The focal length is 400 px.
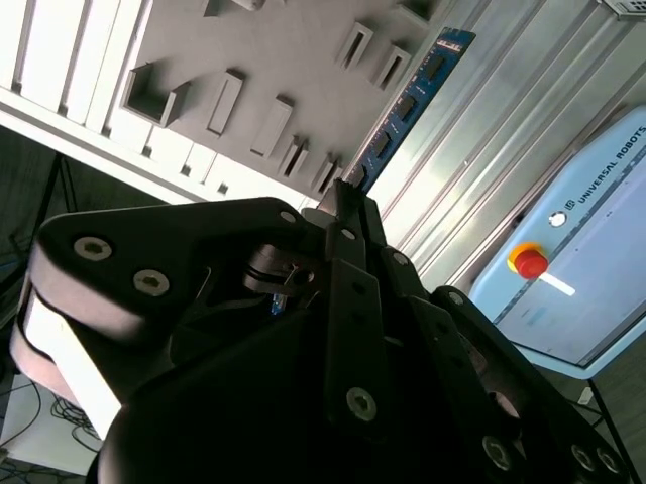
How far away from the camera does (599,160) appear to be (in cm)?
35.8

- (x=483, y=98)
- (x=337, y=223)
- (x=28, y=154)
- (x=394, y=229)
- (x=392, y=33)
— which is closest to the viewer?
(x=337, y=223)

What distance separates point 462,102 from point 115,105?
318 millimetres

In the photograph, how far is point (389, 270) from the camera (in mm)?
120

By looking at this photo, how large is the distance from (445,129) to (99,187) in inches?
48.32

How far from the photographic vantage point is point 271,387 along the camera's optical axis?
0.067m

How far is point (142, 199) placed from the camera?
1.301m

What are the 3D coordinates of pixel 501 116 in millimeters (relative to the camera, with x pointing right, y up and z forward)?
(168, 116, 372)

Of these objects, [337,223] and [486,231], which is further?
[486,231]

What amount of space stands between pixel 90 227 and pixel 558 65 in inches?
15.90

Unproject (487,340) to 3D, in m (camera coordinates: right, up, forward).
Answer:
(0.045, -0.027, 0.109)

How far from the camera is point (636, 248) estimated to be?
41.8 centimetres

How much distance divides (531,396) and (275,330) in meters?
0.064

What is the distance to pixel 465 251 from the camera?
448 millimetres

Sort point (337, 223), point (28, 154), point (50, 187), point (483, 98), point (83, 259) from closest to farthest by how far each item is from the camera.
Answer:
point (83, 259) → point (337, 223) → point (483, 98) → point (50, 187) → point (28, 154)

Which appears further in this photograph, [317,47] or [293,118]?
[293,118]

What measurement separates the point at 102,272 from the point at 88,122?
36.8 cm

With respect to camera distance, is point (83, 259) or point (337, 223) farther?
point (337, 223)

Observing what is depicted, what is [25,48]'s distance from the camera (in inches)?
13.24

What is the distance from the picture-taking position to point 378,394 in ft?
0.229

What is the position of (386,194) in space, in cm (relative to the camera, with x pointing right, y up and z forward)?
(6.6, 4.7, 41.1)

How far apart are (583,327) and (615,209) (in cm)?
15.7

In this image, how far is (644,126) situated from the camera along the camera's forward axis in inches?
13.52
